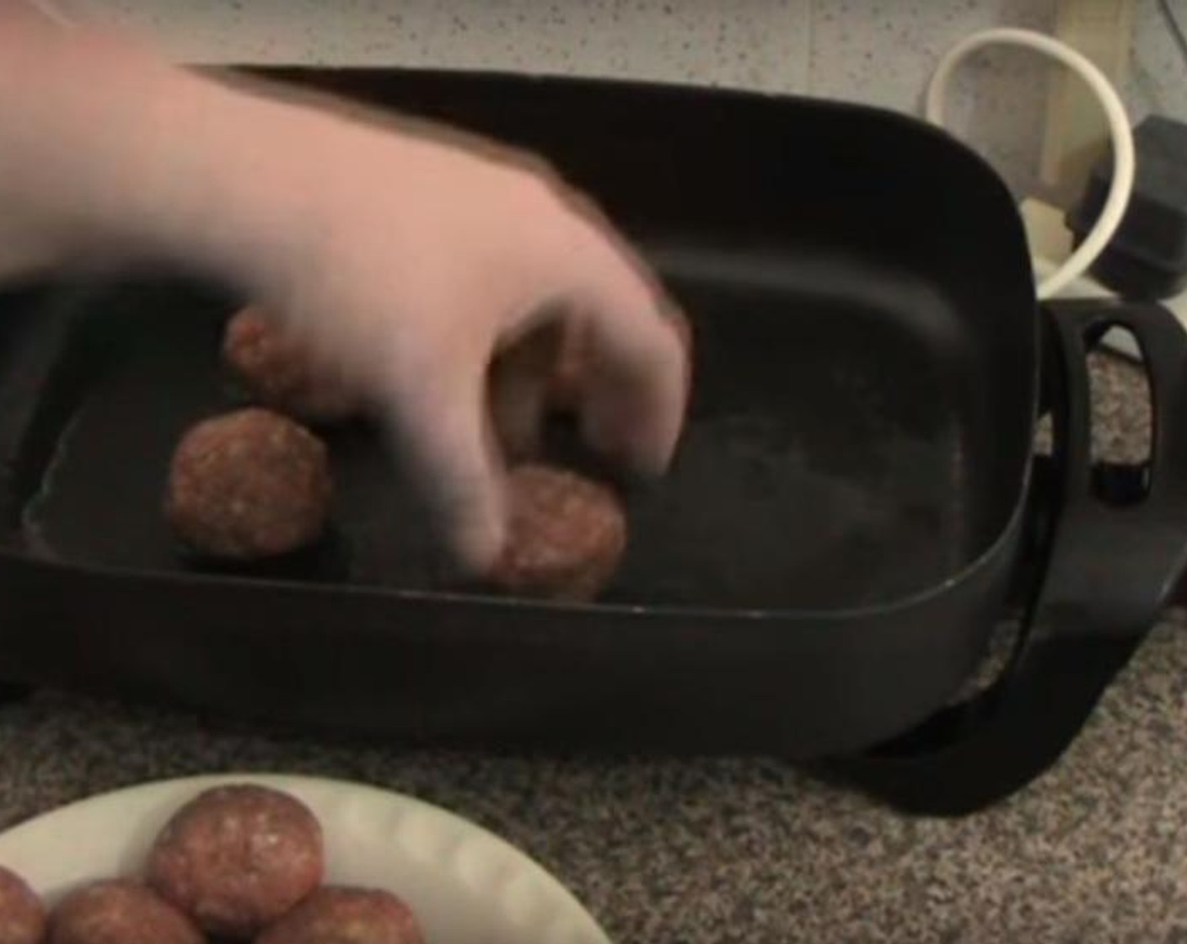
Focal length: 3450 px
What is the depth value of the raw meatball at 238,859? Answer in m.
0.909 m
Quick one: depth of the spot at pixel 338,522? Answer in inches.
39.0 in
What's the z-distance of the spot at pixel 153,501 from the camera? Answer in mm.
1002 mm
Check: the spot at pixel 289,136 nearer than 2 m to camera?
yes
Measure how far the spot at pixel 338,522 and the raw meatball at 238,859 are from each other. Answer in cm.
12.2 cm
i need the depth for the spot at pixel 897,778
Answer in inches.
38.0 in
